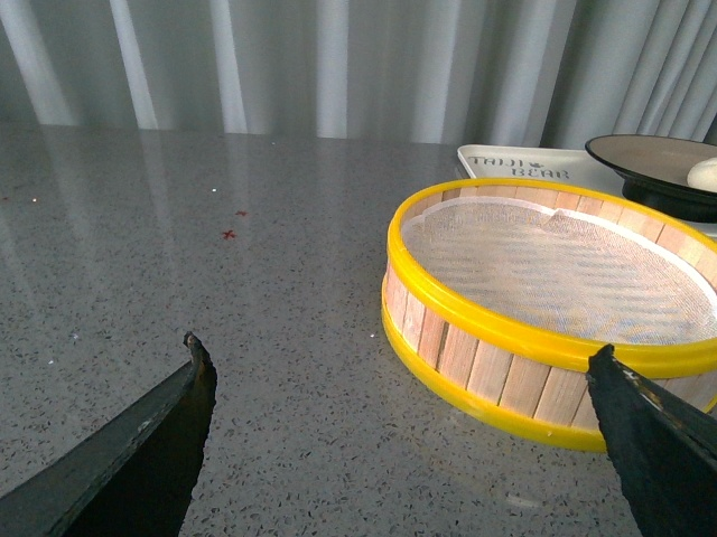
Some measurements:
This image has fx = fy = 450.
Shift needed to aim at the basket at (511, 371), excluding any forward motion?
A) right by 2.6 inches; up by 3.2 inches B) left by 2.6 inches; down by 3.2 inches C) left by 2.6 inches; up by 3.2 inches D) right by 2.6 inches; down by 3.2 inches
D
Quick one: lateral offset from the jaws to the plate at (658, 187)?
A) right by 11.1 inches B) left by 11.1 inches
A
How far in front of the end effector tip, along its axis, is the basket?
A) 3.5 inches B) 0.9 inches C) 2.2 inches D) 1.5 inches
A
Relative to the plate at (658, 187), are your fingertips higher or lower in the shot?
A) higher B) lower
B
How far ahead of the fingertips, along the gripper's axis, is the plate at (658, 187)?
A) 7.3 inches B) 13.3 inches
B
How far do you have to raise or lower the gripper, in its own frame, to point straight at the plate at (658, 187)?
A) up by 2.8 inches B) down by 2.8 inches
B
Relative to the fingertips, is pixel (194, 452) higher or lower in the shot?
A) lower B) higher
A
